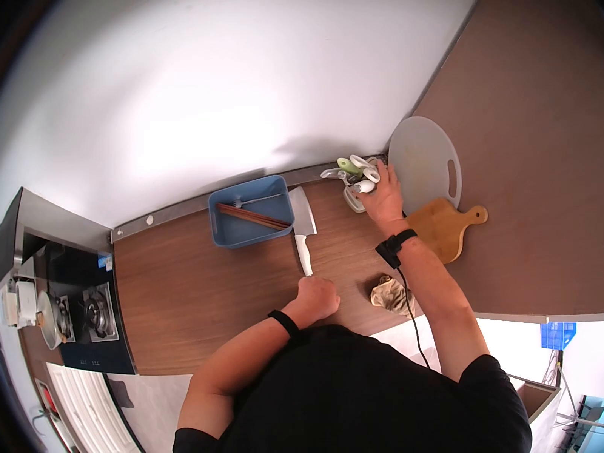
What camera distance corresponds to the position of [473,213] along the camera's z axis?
410 millimetres

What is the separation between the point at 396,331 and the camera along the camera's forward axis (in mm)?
1330

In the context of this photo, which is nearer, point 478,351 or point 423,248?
point 478,351

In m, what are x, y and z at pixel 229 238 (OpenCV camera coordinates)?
(-0.223, 0.034, 0.693)

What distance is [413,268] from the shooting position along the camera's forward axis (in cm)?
41.7

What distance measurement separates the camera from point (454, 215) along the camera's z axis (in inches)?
18.52

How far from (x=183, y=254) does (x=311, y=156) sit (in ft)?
1.753

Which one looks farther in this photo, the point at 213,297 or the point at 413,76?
the point at 213,297

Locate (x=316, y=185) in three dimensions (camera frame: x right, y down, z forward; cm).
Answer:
(4.8, -14.0, 77.7)

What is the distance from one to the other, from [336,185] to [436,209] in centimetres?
34.4

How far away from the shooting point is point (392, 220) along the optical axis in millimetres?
473

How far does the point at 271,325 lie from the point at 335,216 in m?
0.434

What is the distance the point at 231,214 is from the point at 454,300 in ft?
2.099

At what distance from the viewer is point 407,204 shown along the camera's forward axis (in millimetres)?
701

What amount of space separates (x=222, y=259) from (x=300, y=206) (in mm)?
300

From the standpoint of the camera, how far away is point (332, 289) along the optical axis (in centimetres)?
47.9

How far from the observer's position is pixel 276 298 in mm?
668

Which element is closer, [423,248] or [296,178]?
[423,248]

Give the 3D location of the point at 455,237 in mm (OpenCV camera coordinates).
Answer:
(367, 24, 472)

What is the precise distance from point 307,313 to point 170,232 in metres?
0.579

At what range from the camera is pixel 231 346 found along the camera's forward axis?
34.6 cm

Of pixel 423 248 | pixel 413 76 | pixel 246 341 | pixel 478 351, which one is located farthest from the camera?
pixel 413 76

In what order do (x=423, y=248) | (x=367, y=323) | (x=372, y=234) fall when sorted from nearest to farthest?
(x=423, y=248) → (x=367, y=323) → (x=372, y=234)
